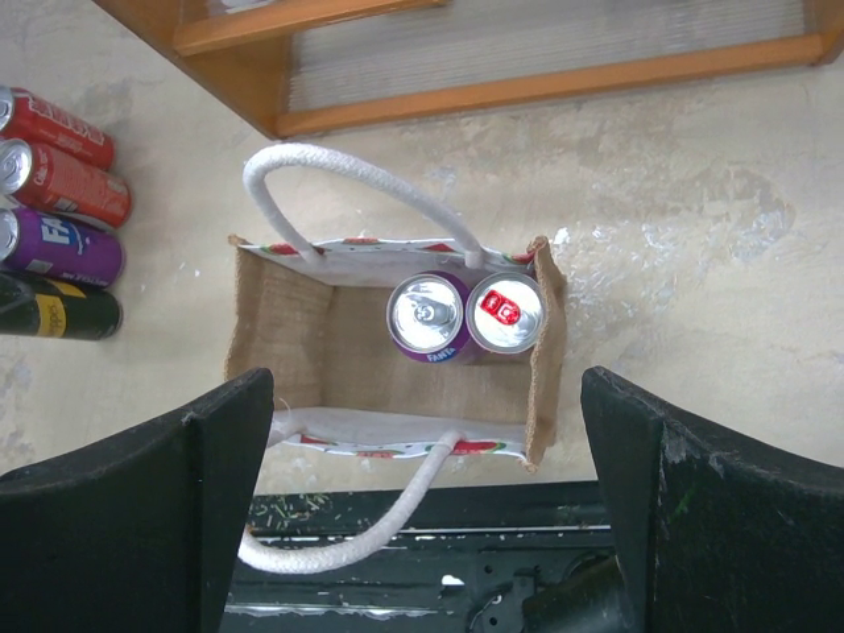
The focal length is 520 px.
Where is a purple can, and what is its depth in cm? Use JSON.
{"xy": [45, 244], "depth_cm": 48.5}
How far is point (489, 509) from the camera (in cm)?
44.2
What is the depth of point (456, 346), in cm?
35.2
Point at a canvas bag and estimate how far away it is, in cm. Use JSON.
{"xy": [311, 300], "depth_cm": 44.3}
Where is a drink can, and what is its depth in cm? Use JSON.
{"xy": [42, 178], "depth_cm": 47.9}
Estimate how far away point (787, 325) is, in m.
0.393
